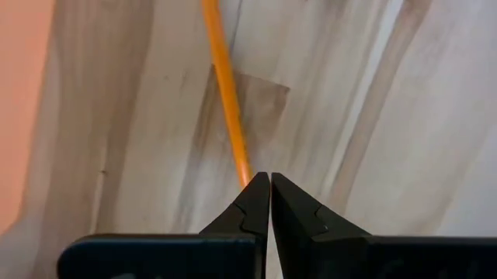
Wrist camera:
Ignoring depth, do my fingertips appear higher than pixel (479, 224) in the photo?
Yes.

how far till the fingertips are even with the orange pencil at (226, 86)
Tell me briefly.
Looks like 3.3 centimeters.

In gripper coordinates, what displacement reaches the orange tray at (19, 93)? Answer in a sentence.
Move the gripper 12.3 centimeters to the left, 3.6 centimeters up and 2.5 centimeters forward.

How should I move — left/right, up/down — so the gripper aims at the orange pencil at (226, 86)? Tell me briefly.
Just 2.2 centimeters to the left and 3.8 centimeters up.

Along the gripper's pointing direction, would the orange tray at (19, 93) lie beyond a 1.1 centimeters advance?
yes

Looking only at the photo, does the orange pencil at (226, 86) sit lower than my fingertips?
No.

